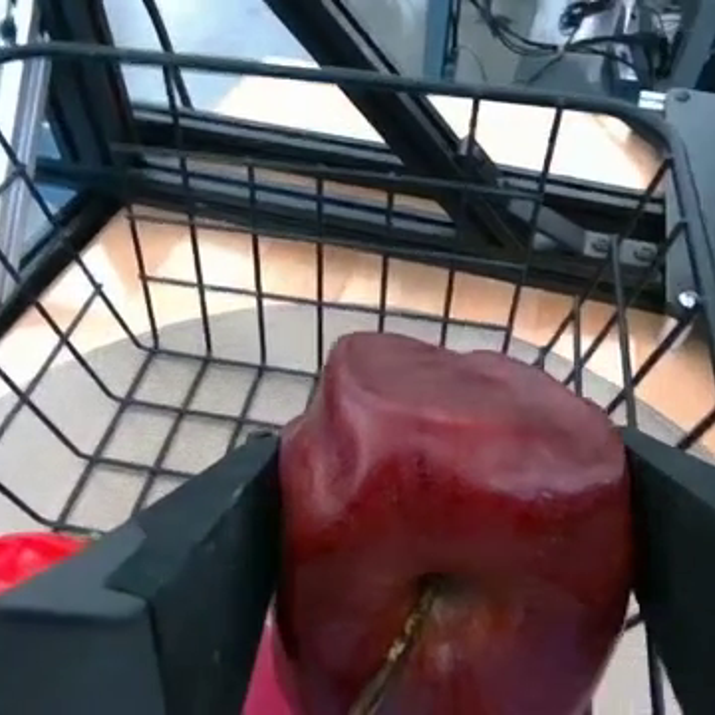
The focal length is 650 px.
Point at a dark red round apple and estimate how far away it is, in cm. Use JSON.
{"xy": [453, 475], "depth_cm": 8.5}
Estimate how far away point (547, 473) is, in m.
0.088
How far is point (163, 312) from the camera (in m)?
0.305
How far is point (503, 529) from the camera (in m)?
0.085
